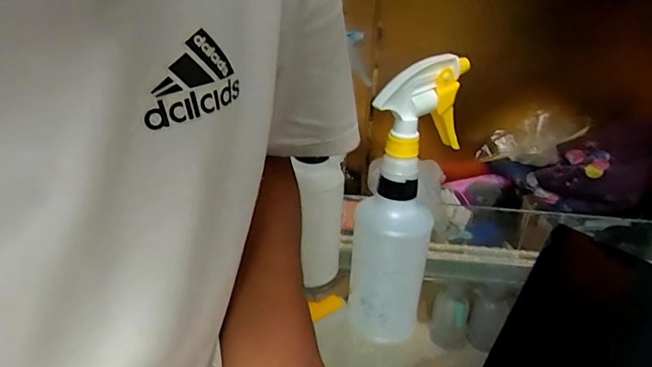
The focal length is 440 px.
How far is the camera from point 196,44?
7.63 inches

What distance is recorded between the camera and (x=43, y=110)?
0.155 meters

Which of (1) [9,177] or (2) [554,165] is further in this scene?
(2) [554,165]

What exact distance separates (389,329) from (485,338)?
1.277m

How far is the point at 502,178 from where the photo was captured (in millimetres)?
1980

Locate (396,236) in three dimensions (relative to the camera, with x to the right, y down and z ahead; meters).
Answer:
(0.072, 0.054, 0.449)

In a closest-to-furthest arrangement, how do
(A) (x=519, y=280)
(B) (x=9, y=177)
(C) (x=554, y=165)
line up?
(B) (x=9, y=177) < (A) (x=519, y=280) < (C) (x=554, y=165)

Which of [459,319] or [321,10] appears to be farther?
[459,319]

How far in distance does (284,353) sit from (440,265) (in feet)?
1.562

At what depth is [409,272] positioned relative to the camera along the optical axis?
1.470 feet

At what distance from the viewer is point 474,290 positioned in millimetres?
1569

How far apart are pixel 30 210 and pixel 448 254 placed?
2.027ft

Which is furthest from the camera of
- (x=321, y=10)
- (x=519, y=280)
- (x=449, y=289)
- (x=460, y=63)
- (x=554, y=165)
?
(x=554, y=165)

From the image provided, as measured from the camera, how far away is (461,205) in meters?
1.833

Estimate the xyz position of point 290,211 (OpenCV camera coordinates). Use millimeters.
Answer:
(-30, 24, 370)

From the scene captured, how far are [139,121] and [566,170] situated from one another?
1.823 m

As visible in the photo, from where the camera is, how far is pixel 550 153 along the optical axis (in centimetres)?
182.1

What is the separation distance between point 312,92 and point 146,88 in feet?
0.480

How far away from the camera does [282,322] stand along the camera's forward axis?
0.289m

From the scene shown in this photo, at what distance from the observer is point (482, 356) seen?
5.268 feet

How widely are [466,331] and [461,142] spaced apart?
36.08 inches

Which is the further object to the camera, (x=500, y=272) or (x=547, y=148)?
(x=547, y=148)

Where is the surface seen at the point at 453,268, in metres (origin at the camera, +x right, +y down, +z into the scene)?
(0.197, 0.132, 0.683)
